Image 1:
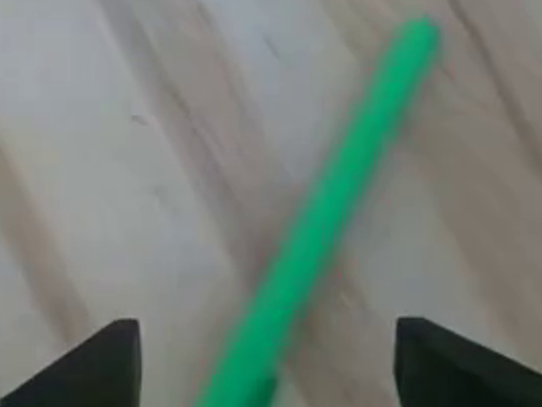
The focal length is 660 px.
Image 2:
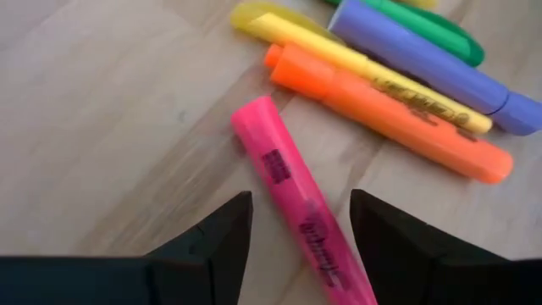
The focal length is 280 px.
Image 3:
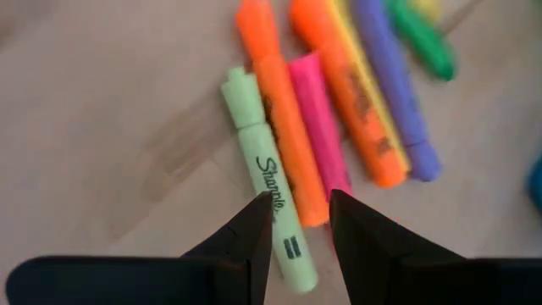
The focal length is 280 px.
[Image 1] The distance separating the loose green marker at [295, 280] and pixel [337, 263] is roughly 0.012 m.
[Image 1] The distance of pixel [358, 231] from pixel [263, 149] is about 0.031 m.
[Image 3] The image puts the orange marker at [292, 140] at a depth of 0.146 m.
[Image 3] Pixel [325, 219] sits 0.152 m from the camera.
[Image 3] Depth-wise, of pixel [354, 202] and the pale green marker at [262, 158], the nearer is pixel [354, 202].
